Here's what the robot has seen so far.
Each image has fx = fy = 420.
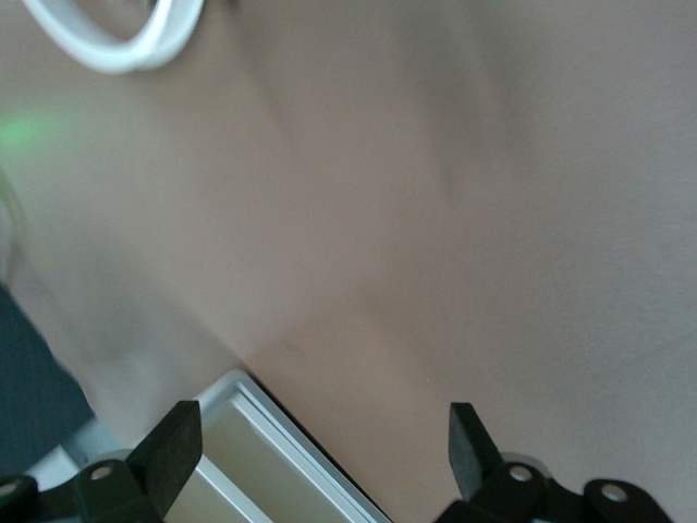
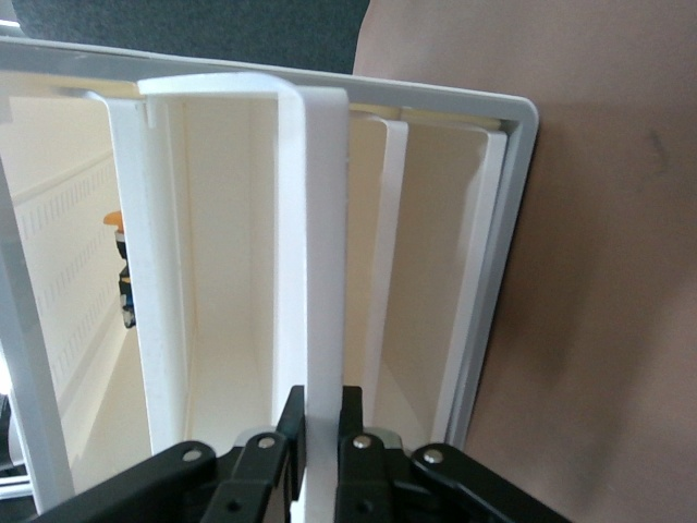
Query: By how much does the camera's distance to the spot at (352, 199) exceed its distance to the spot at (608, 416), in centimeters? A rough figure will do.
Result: 6 centimeters
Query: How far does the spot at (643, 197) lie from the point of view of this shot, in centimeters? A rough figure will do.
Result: 18 centimeters
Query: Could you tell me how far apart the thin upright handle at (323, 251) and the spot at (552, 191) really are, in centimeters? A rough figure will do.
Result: 17 centimeters
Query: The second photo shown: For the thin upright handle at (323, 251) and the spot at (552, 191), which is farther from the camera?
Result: The spot at (552, 191)
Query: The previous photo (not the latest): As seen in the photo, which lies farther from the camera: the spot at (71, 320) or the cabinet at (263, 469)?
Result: The spot at (71, 320)
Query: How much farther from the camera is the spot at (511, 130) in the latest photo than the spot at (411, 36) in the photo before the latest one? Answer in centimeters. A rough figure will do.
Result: 4 centimeters
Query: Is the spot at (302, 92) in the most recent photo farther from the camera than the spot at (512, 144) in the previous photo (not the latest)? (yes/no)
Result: No
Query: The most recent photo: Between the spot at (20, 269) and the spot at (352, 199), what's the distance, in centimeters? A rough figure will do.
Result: 18 centimeters
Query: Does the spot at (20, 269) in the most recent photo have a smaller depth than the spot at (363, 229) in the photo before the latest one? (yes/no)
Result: Yes
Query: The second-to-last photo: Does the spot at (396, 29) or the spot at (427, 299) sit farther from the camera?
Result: The spot at (427, 299)
